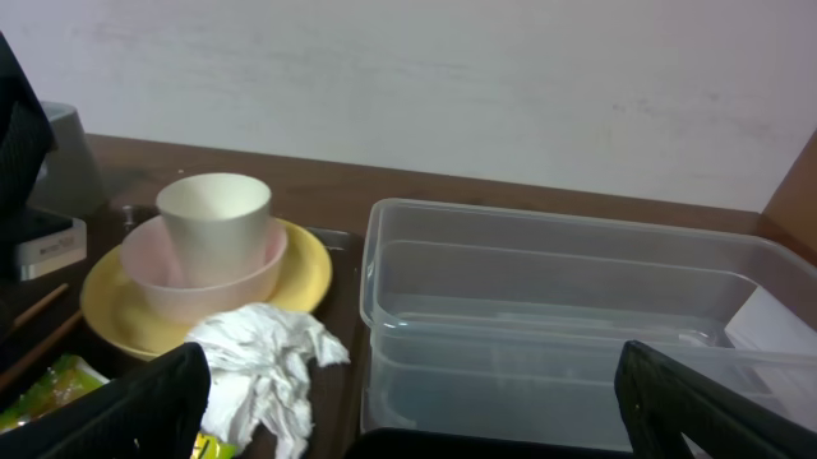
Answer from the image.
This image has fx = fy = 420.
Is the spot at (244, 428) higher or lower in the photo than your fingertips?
Lower.
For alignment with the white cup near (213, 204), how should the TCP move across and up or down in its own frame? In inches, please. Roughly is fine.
6 inches to the left, 2 inches down.
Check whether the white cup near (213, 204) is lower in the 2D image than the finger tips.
No.
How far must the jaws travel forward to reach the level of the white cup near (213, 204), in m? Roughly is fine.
0.22 meters.
